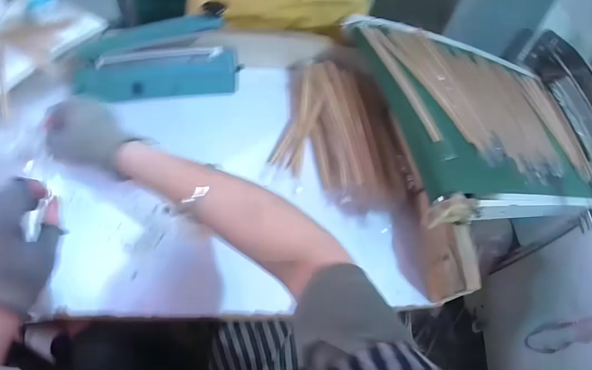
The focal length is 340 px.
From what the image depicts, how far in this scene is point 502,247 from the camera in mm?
763

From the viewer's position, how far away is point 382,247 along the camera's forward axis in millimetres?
537

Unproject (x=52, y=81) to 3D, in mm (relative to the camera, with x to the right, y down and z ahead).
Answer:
(-412, -207, 476)

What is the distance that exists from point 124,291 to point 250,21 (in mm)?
517

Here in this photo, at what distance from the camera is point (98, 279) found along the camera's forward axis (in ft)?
1.31

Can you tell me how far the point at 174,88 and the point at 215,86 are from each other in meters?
0.07

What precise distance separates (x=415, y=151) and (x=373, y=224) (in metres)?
0.14

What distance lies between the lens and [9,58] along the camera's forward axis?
43.2cm

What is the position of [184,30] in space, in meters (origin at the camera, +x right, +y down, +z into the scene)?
(-0.166, -0.263, 0.505)

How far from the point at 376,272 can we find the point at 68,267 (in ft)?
1.56

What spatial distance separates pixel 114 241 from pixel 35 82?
33.1 centimetres

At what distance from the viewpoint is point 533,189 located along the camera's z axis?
504 mm

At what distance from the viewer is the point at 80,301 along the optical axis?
0.38 m

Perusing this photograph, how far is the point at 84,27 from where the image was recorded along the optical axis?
506mm

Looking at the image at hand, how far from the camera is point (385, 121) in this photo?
64.3 centimetres

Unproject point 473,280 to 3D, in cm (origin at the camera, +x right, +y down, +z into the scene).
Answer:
(27.4, 12.6, 44.9)

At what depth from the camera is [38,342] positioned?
19.14 inches

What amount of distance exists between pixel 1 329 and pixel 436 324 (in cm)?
106.1
